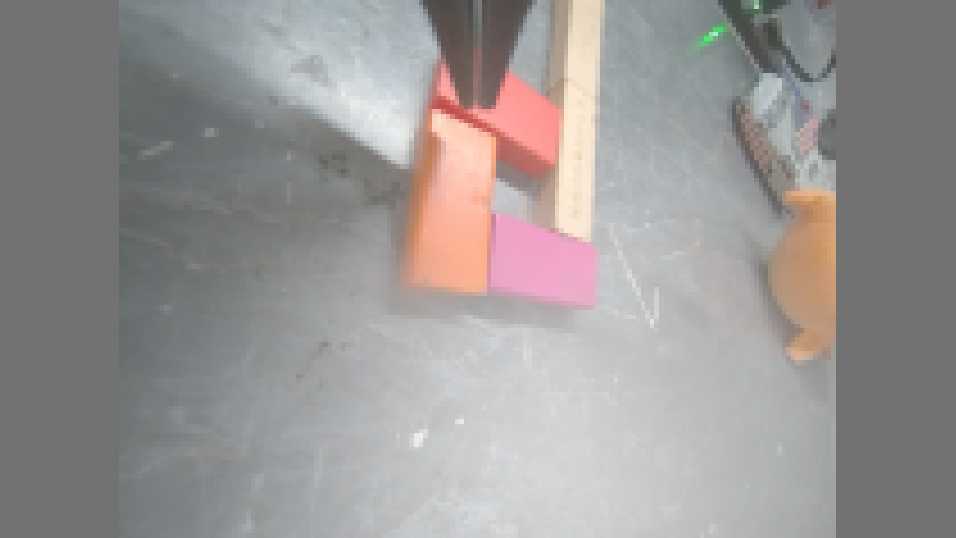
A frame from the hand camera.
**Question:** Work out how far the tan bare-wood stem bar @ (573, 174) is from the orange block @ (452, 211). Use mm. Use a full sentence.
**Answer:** The tan bare-wood stem bar @ (573, 174) and the orange block @ (452, 211) are 69mm apart.

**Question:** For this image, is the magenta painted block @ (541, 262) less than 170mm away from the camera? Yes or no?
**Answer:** Yes.

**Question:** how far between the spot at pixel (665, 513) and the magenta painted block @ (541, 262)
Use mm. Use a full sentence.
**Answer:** The spot at pixel (665, 513) and the magenta painted block @ (541, 262) sit about 159mm from each other.

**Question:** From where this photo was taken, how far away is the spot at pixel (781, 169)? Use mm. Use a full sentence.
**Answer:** The spot at pixel (781, 169) is at a depth of 296mm.

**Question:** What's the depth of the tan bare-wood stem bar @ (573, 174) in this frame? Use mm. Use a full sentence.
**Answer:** The camera is separated from the tan bare-wood stem bar @ (573, 174) by 143mm.

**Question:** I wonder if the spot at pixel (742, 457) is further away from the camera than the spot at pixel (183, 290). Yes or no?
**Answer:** Yes.

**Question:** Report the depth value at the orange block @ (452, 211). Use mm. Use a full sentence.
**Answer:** The estimated depth of the orange block @ (452, 211) from the camera is 107mm.

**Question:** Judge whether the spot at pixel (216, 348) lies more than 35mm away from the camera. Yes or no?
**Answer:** Yes.

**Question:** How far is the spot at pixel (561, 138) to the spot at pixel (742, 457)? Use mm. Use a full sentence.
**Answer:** The real-world distance between the spot at pixel (561, 138) and the spot at pixel (742, 457) is approximately 256mm.

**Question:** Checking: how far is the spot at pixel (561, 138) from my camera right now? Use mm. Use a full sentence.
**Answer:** In camera coordinates, the spot at pixel (561, 138) has a depth of 142mm.

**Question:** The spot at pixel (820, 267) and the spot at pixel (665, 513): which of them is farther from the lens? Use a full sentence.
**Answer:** Comparing how far the spot at pixel (820, 267) and the spot at pixel (665, 513) are from the camera, the farther is the spot at pixel (820, 267).

